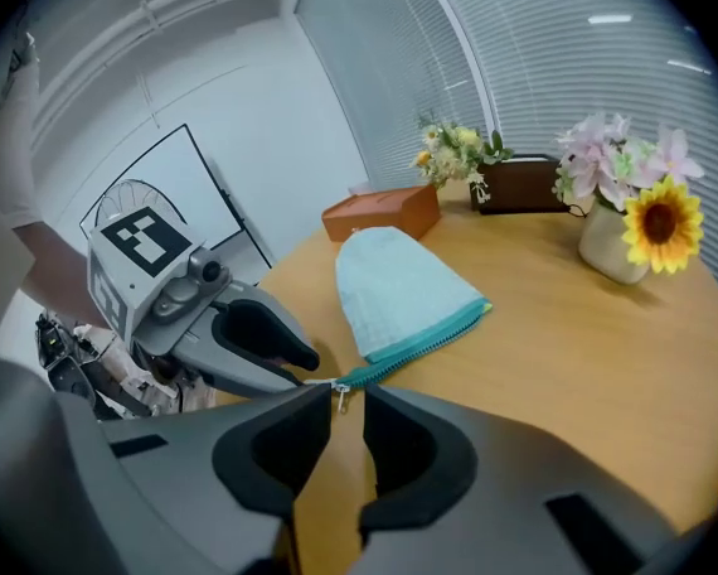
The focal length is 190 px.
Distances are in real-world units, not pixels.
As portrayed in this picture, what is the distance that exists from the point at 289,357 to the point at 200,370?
0.081 meters

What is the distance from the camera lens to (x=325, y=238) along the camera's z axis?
1.836 ft

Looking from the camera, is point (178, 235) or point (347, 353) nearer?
point (178, 235)

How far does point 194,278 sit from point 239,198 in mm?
1740

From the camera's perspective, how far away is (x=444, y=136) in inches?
10.70

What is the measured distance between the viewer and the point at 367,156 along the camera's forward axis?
1361 mm

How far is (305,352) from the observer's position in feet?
0.531

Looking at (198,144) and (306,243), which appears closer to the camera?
(306,243)

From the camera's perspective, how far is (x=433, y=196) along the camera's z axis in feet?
1.218

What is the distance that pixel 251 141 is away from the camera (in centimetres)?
122.9

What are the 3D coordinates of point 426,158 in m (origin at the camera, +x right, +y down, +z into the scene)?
(0.147, -0.280, 0.360)

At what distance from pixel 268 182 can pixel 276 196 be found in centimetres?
13.7

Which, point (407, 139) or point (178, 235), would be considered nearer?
point (178, 235)

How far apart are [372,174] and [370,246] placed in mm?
1486

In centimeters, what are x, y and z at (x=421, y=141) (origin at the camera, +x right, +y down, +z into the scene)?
(34.0, -78.5, 86.8)

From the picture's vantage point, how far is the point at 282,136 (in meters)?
1.304

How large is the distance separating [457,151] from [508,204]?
0.159 m

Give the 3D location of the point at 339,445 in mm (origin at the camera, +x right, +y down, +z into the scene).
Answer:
(-15, 128, 126)

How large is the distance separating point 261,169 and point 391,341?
180.3 cm

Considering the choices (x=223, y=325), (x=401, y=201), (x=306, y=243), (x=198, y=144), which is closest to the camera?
(x=223, y=325)

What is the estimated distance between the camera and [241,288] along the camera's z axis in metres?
0.166

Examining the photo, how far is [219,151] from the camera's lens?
116.3 centimetres

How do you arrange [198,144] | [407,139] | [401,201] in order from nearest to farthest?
1. [401,201]
2. [407,139]
3. [198,144]
